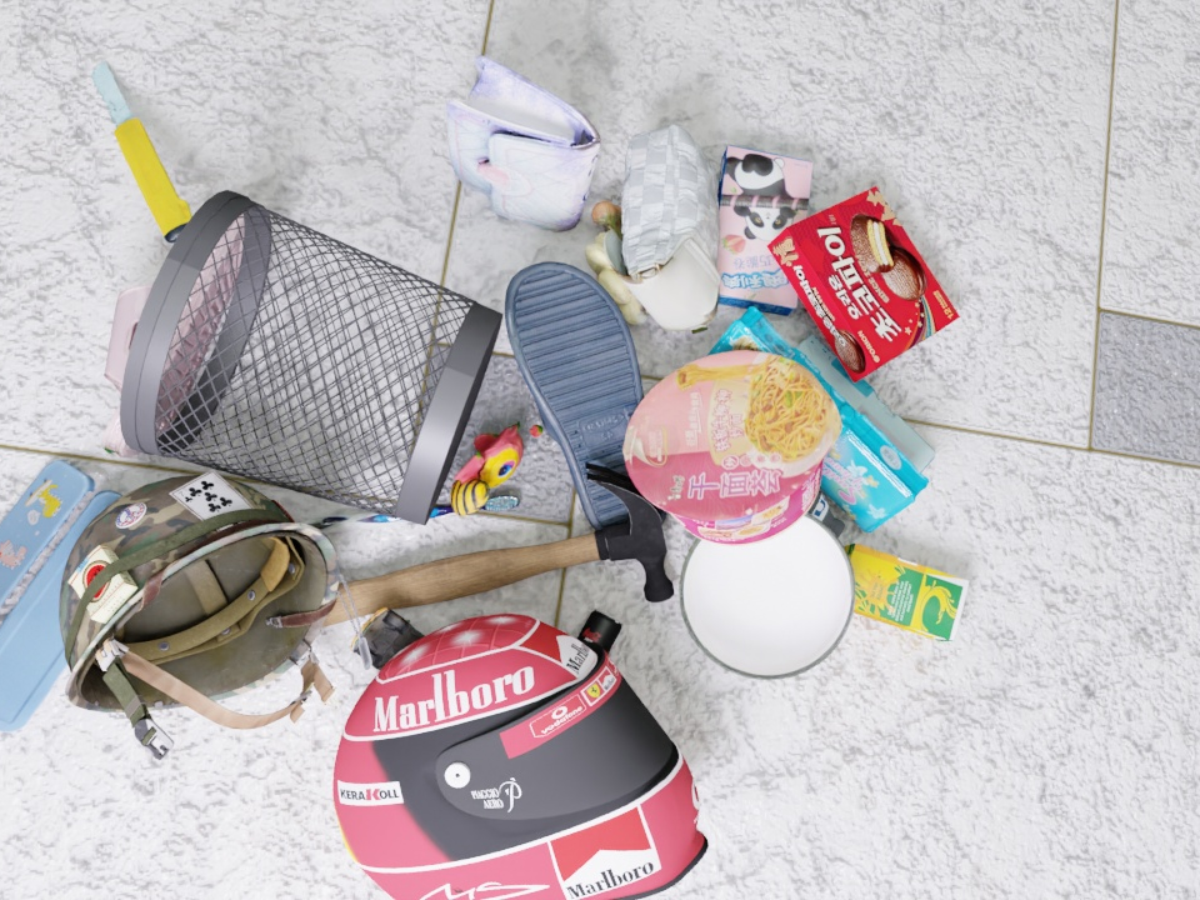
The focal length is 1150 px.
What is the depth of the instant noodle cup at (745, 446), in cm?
98.4
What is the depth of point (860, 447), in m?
1.026
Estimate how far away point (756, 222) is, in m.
1.092
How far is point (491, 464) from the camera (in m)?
0.977
